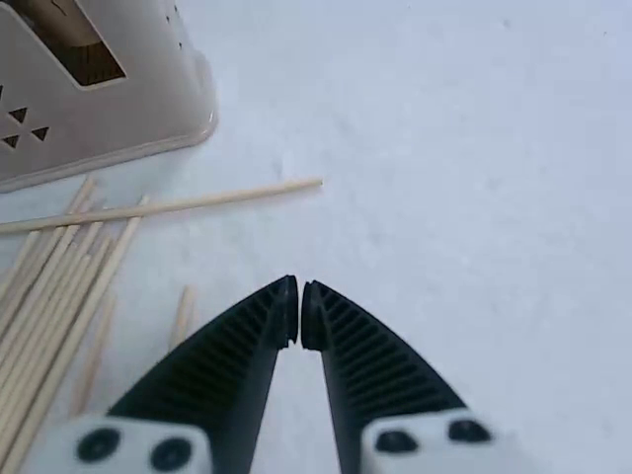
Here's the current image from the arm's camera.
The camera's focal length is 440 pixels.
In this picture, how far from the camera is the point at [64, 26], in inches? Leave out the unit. 7
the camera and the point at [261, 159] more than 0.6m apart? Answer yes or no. No
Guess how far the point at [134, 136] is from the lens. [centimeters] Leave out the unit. 24
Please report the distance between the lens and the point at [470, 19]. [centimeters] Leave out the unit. 27
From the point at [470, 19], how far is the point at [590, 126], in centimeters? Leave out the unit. 10
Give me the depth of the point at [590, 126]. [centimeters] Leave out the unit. 24
